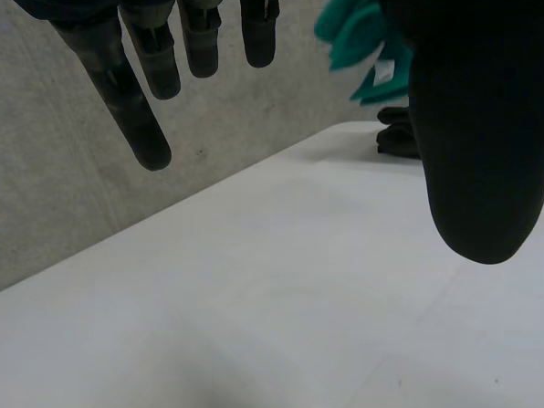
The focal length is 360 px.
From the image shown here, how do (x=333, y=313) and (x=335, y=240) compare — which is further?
(x=335, y=240)

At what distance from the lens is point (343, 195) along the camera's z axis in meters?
0.543

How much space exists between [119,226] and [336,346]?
0.510m

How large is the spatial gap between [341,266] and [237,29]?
0.598 m

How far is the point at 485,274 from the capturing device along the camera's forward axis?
31.9cm

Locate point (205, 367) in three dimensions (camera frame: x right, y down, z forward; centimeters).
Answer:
(-5.6, 13.9, 30.3)

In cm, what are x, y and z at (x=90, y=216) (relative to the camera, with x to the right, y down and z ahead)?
(-32.1, 2.3, 63.0)

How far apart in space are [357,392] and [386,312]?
0.268 feet

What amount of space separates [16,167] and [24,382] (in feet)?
1.134

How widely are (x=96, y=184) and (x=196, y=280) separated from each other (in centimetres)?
32.0

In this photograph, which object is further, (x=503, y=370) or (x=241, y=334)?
(x=241, y=334)

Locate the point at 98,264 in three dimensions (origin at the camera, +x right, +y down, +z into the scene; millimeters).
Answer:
(-270, 94, 554)

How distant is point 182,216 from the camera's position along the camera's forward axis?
652mm

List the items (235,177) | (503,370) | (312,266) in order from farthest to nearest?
(235,177), (312,266), (503,370)

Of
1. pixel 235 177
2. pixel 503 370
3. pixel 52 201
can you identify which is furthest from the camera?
pixel 235 177

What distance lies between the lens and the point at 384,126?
33.08 inches

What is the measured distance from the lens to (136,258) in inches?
21.09

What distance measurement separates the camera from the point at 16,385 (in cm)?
34.4

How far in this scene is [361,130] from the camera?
33.75 inches

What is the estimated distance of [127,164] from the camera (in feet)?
2.158

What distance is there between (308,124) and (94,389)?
0.773m

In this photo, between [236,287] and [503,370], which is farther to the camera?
[236,287]

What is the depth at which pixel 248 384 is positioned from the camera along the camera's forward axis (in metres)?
0.276
